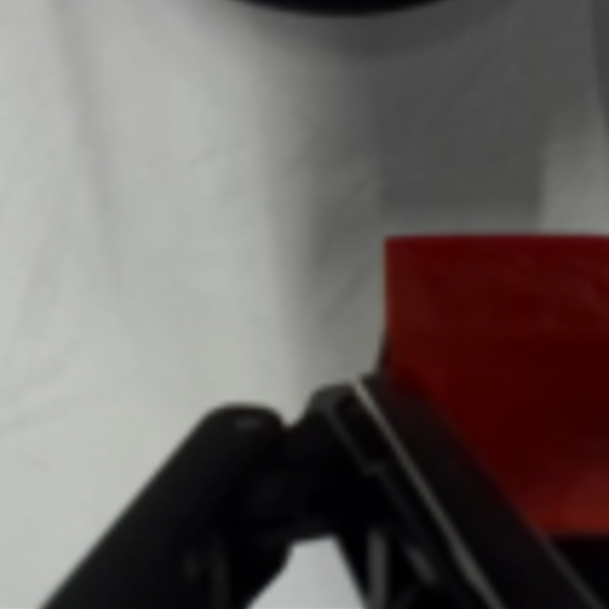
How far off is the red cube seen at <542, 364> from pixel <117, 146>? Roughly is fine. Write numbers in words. nineteen centimetres
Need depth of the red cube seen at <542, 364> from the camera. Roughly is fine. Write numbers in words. eleven centimetres
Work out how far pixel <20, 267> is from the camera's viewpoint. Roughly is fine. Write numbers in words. twenty-seven centimetres
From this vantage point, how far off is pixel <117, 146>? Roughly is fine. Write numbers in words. twenty-five centimetres
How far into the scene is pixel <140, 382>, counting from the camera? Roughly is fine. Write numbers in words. twenty-nine centimetres
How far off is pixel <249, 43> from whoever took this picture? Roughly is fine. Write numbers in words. twenty-four centimetres
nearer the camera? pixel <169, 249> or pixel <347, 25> pixel <347, 25>
